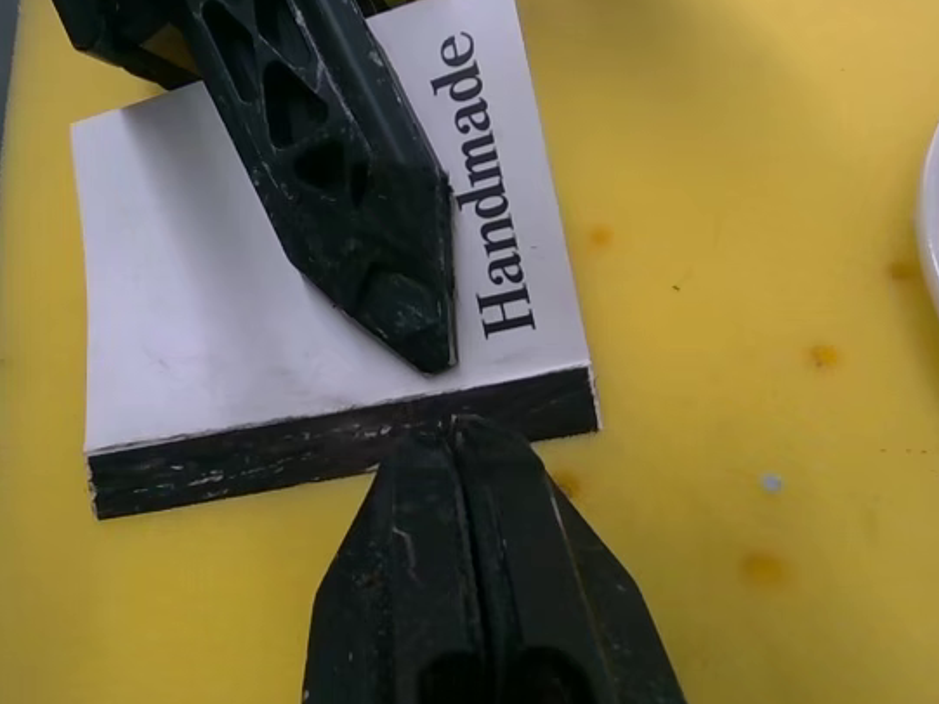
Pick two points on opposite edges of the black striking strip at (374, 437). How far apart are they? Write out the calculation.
Physical span ≈ 8.3 cm
Edge pixels: (93, 488), (594, 398)
Apparent span = √((594 − 93)² + (488 − 398)²) = 509 px
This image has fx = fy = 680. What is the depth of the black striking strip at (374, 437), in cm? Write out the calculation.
Distance = focal length × physical span / apparent span = 680 × 8.3 / 509 = 11.1 cm
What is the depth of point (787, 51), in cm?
13.8
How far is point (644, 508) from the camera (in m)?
0.100
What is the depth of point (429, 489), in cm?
7.5
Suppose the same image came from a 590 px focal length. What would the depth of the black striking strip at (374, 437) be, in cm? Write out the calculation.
Distance = focal length × physical span / apparent span = 590 × 8.3 / 509 = 9.6 cm
